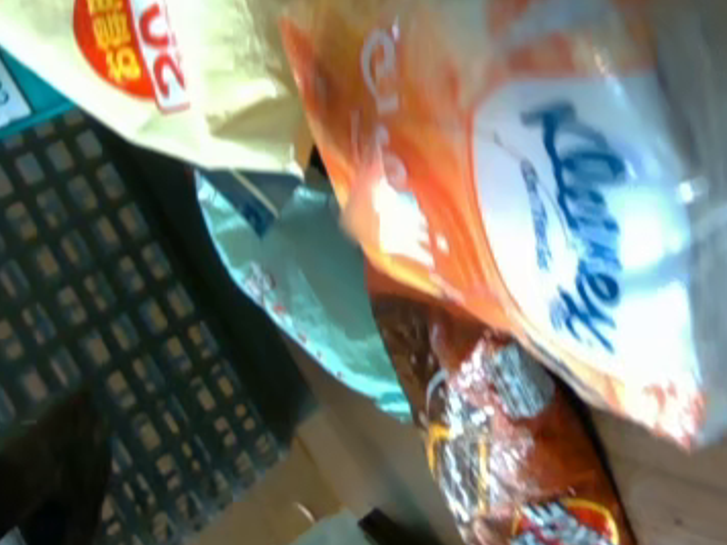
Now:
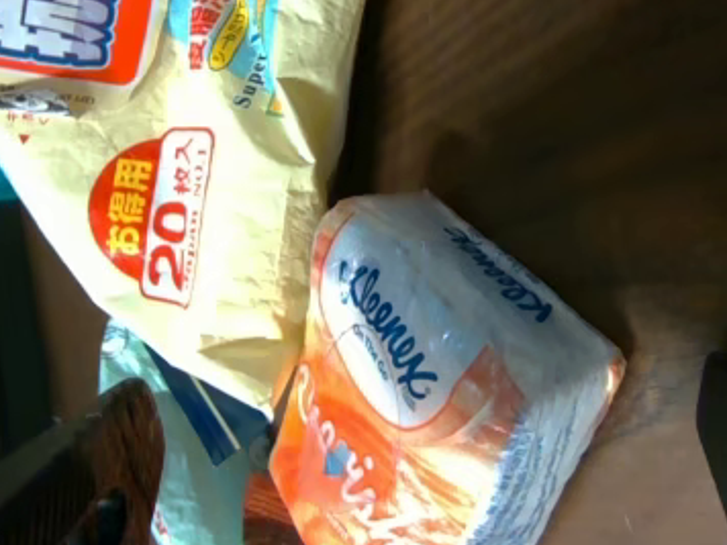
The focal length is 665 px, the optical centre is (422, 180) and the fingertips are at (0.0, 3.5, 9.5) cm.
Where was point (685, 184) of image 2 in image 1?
out of view
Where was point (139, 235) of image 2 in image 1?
[135, 53]
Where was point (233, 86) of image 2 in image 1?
out of view
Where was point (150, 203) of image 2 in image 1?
[130, 16]
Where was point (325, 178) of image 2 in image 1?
out of view
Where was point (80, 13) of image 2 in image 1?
out of view
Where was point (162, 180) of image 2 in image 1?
out of view
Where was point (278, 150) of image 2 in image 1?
out of view
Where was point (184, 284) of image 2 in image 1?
[184, 79]
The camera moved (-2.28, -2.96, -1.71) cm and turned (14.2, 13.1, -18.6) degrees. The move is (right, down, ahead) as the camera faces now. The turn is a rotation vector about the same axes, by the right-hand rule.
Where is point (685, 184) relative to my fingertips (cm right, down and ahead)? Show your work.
Same point in image 1: out of view, so can't triangulate
Estimated depth ≈ 9.6 cm
Right of the camera = (x - centre x) · depth / focal length = (685 - 422) · 9.6 / 665 = 3.8 cm
Down from the camera = (y - centre y) · depth / focal length = (184 - 180) · 9.6 / 665 = 0.1 cm
From the fingertips = (right, down, depth) - fingertips = (3.8, 0.1, 9.6) - (0.0, 3.5, 9.5) = (3.8, -3.4, 0.1) cm
Between the fingers? no
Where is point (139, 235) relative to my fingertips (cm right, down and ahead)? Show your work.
Same point in image 1: (135, 53)
Lens distortion: small
With the camera's turn undone = (135, 53) rotated by (-14.2, -13.1, 18.6) degrees = (-15, 93)
Parallax in x = -15 - 139 = -154 px
Pixels from centre = -15 - 422 = -437 px
Depth = (focal length · move right - pixels from centre · move ahead) / parallax = (665 · (-2.28) - (-437) · (-1.71)) / (-154) = (-1516.2 - 747.27) / (-154) = -2263.47 / (-154) = 14.7 cm
Right of the camera = (x - centre x) · depth / focal length = (139 - 422) · 14.7 / 665 = -6.3 cm
Down from the camera = (y - centre y) · depth / focal length = (235 - 180) · 14.7 / 665 = 1.2 cm
From the fingertips = (right, down, depth) - fingertips = (-6.3, 1.2, 14.7) - (0.0, 3.5, 9.5) = (-6.3, -2.3, 5.2) cm
Between the fingers? no
